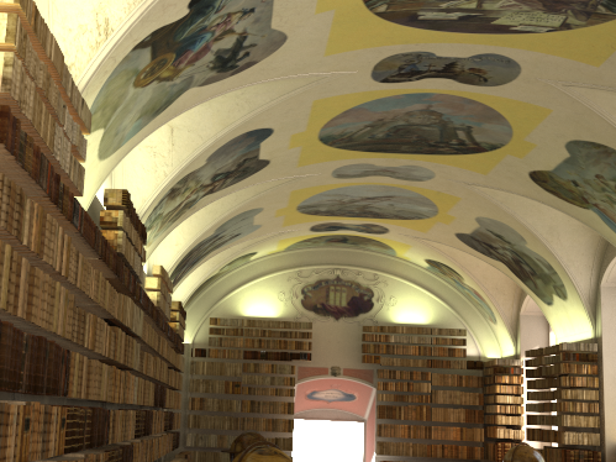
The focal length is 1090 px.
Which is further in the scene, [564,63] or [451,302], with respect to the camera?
[451,302]

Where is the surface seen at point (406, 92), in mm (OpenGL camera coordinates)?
(1757, 2485, -19609)

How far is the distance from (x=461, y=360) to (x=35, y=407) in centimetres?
2899

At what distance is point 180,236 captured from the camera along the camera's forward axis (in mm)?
27005

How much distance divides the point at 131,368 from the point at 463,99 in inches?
300

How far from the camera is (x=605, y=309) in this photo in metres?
27.7

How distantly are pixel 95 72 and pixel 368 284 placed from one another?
26.3 m

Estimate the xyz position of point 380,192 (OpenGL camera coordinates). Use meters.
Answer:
(1.86, 1.01, -28.40)

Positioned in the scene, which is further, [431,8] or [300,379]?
[300,379]

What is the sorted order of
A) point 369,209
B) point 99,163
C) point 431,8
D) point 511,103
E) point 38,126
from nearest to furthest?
point 38,126 < point 99,163 < point 431,8 < point 511,103 < point 369,209

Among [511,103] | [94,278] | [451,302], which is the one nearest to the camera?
[94,278]

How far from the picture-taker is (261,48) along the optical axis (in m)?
15.4

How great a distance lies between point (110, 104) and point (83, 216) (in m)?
2.14

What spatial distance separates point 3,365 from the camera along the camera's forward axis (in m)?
7.81

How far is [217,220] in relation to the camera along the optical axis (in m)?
26.8

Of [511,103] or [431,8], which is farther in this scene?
[511,103]

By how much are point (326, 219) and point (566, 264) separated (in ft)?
24.7

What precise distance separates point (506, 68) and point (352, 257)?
1996cm

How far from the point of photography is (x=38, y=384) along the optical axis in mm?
9310

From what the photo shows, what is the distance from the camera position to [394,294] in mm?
37517

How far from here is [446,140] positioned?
22.8m

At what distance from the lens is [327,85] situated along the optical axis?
18.6 meters

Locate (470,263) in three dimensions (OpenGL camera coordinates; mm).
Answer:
(5045, -994, -34683)
